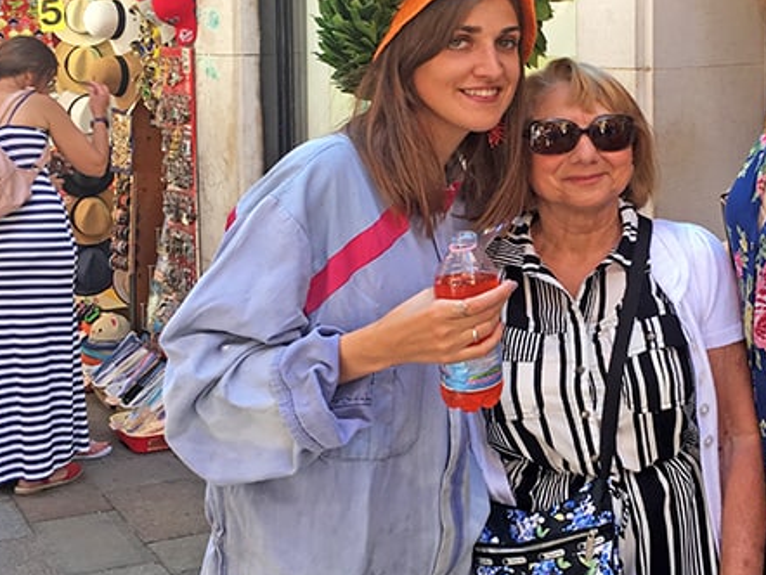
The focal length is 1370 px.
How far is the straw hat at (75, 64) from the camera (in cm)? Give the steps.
Edge pixels: (78, 45), (78, 93)
Actual size ≈ 27.8 cm
Apparent size = 93 − 45 = 48 px
Depth = focal length × actual size / apparent size = 1370 × 27.8 / 48 = 793.5 cm
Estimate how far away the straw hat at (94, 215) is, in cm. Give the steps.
Edge pixels: (91, 196), (91, 244)
Actual size ≈ 27.4 cm
Apparent size = 244 − 196 = 48 px
Depth = focal length × actual size / apparent size = 1370 × 27.4 / 48 = 782.0 cm
